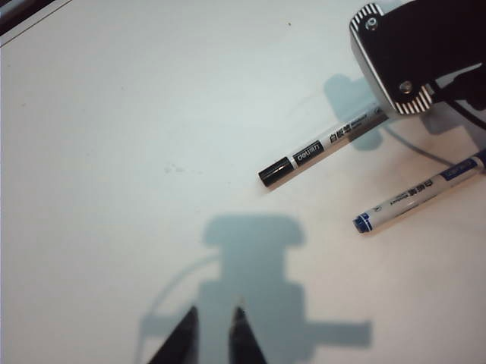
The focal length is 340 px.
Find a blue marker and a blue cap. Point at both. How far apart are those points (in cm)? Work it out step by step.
Blue marker: at (471, 167), depth ≈ 28.7 cm
Blue cap: at (360, 224), depth ≈ 29.5 cm
Offset in the image plane ≈ 10.2 cm
Depth offset = 29.5 - 28.7 = 0.8 cm
Total distance = √(offset in the image plane² + depth offset²) = √(10.2² + 0.8²) = 10.2 cm
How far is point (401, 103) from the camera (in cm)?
20.9
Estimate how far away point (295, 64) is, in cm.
35.5
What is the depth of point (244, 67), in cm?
36.5
